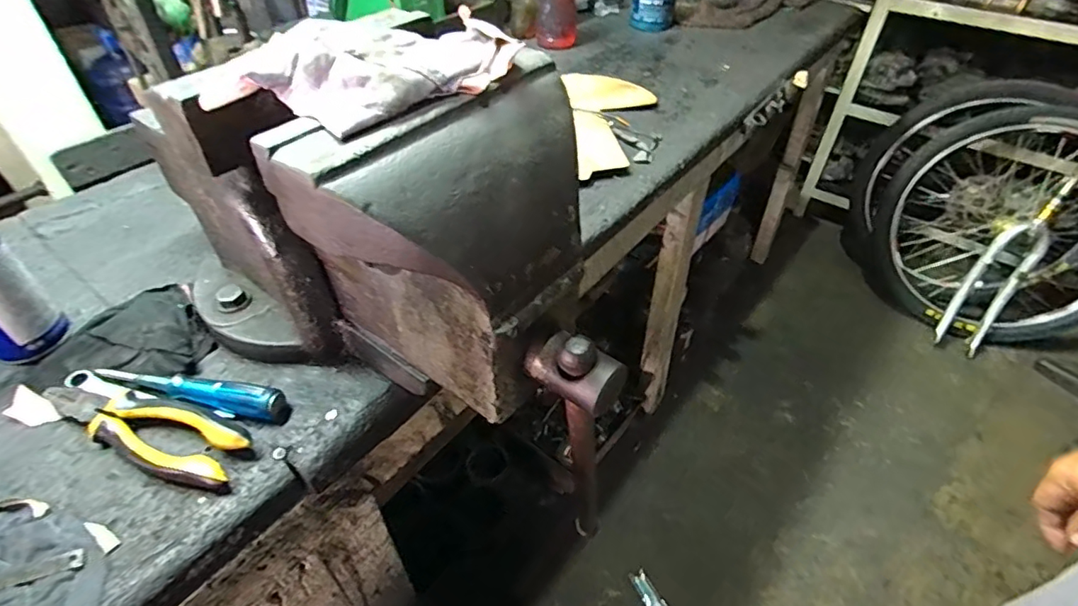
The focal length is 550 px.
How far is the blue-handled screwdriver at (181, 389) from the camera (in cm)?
47.9
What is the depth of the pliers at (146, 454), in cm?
45.6
